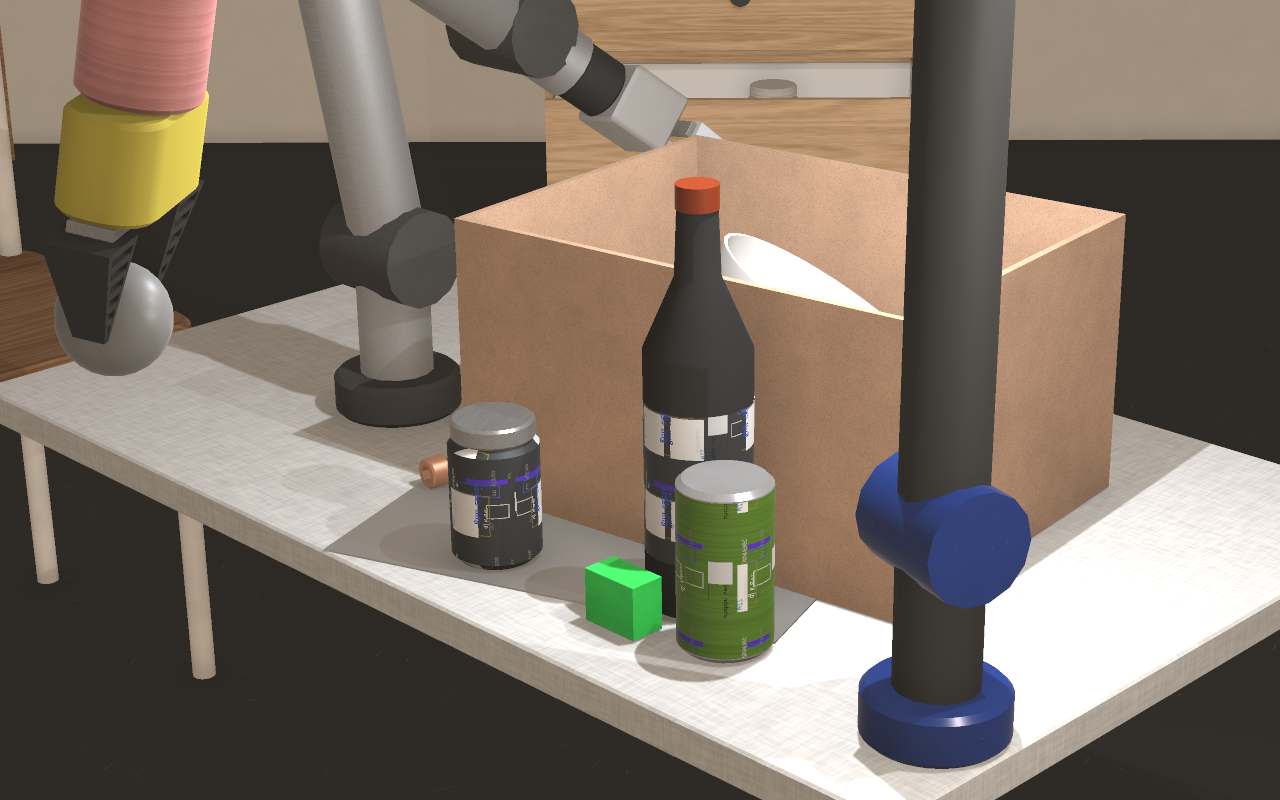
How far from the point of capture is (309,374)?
2100 mm

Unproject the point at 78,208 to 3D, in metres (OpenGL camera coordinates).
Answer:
(-0.256, 0.087, -1.080)

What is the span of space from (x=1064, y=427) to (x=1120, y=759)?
105.0 centimetres

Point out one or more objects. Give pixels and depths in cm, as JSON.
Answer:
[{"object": "bottle", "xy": [692, 375], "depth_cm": 156.7}, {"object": "jar", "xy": [494, 485], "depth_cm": 168.2}]

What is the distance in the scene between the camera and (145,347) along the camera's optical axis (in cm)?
113.5

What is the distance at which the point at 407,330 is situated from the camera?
1970 millimetres

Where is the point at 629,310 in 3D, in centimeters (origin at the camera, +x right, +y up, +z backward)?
(-0.7, 6.4, -169.1)

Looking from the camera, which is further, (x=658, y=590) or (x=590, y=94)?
(x=590, y=94)

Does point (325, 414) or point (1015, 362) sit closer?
point (1015, 362)

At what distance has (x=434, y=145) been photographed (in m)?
5.271

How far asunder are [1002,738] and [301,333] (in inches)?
37.92

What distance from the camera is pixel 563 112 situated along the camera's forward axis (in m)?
2.919

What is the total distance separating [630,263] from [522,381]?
0.507 feet

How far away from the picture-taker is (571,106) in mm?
2916

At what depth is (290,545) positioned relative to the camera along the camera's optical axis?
5.842 feet

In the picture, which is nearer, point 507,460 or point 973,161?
point 973,161

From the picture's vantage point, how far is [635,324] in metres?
1.691

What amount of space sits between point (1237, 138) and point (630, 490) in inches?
148.93
